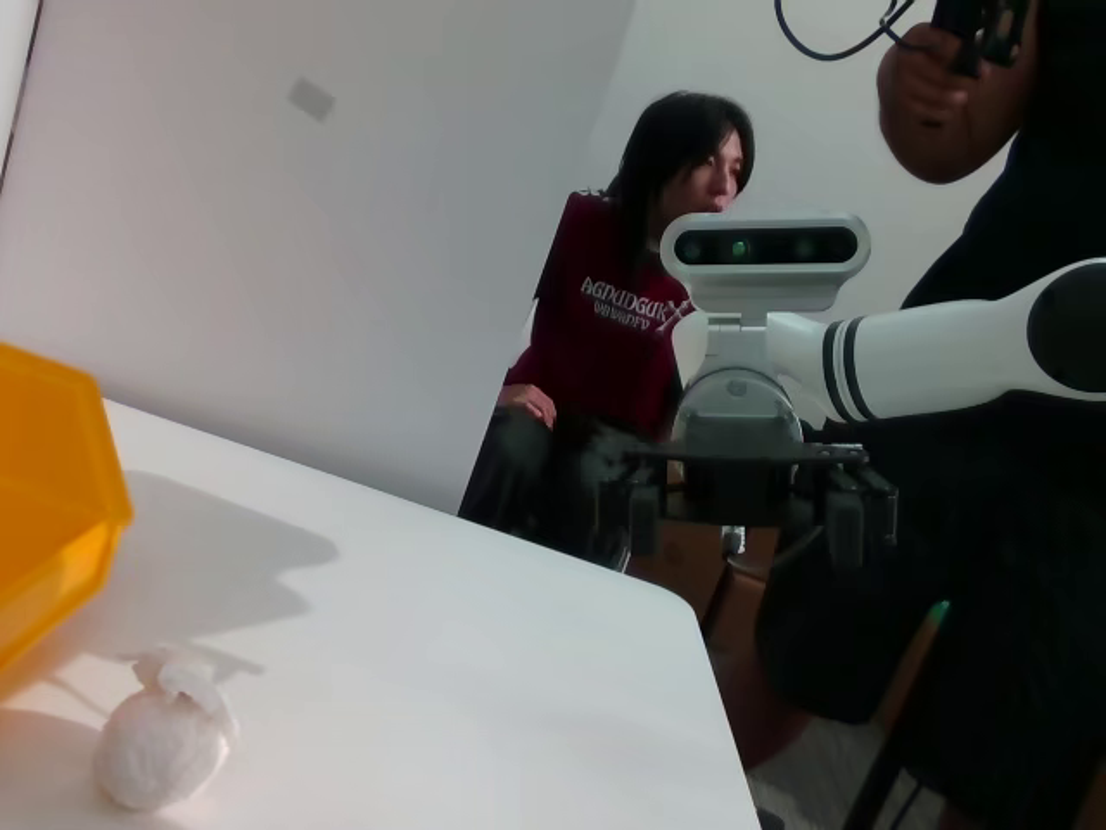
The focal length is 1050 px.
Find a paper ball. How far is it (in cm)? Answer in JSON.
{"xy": [165, 746], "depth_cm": 39.8}
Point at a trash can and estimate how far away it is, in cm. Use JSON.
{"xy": [52, 502], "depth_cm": 49.9}
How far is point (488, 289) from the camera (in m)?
0.82
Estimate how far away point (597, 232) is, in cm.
179.4
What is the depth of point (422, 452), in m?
0.86
